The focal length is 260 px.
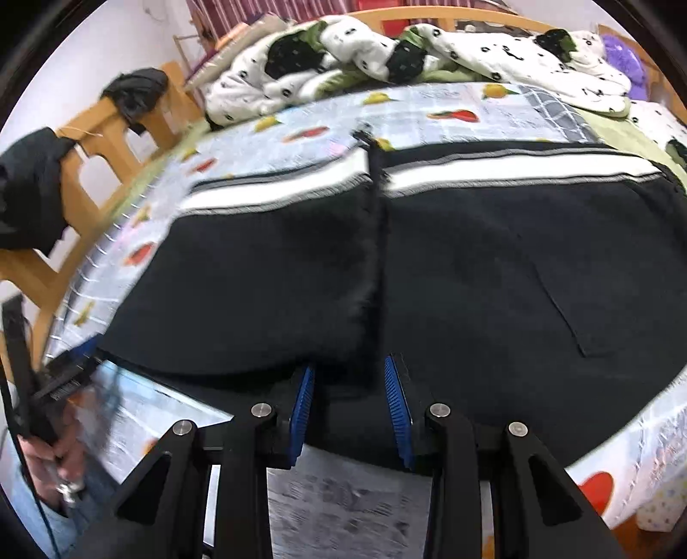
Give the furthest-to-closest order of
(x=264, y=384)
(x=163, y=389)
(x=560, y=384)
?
(x=163, y=389)
(x=264, y=384)
(x=560, y=384)

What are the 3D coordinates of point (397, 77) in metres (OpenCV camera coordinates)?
(0.112, -0.488, 0.447)

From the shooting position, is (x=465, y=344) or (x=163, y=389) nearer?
(x=465, y=344)

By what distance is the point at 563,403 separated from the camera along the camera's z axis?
0.093 meters

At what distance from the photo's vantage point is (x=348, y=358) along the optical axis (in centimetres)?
13.3

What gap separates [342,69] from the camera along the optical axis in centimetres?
46.3

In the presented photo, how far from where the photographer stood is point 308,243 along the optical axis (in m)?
0.188

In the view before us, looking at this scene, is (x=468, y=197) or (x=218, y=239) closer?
(x=468, y=197)

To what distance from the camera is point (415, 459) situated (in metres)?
0.063

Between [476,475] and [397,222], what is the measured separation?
6.79 inches

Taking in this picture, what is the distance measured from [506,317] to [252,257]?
7.03 inches

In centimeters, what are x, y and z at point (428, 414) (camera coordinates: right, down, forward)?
(2.5, 3.8, 7.4)

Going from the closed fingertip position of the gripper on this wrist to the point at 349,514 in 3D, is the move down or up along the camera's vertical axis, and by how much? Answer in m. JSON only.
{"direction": "down", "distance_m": 0.073}

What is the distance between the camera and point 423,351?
134mm

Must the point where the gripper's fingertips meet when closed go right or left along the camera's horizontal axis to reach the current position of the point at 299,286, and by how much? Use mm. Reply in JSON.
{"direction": "left", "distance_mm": 33}

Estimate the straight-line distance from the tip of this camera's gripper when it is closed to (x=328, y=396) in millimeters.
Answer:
21

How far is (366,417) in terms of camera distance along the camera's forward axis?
0.120m

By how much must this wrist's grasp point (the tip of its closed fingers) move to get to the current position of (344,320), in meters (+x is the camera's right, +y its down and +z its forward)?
(-0.003, -0.021, 0.015)

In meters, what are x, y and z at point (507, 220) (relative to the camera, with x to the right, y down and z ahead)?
(0.119, -0.054, 0.168)

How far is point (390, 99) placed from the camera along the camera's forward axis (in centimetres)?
40.4

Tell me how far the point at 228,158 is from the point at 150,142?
28.28 inches

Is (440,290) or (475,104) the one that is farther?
(475,104)

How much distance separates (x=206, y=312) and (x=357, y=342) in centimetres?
11.4

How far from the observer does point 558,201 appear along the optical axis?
162 millimetres

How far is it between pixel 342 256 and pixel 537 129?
1.212 feet

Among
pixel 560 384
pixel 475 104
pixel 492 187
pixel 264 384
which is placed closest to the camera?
pixel 560 384

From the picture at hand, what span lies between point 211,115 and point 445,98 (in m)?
0.660
